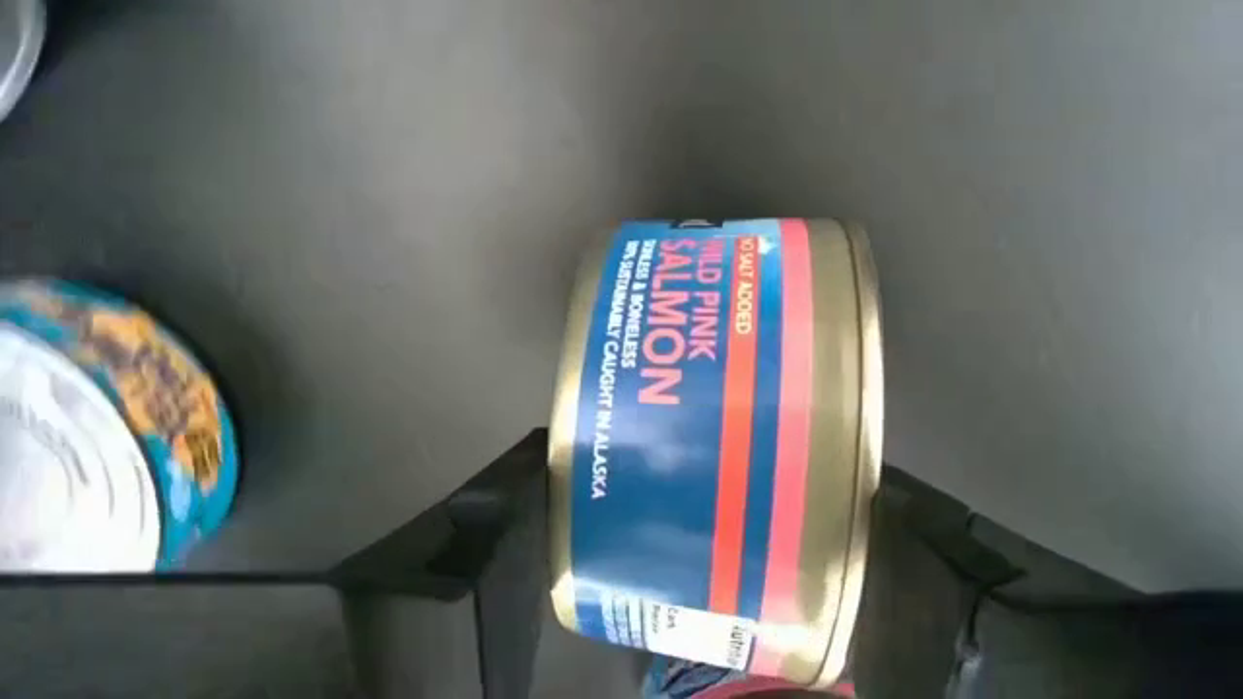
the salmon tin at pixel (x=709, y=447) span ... 3 inches
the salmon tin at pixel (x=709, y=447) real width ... 2 inches
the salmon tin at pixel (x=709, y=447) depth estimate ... 3 inches
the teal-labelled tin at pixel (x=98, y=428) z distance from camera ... 5 inches
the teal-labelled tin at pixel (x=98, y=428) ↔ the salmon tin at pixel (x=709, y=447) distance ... 6 inches
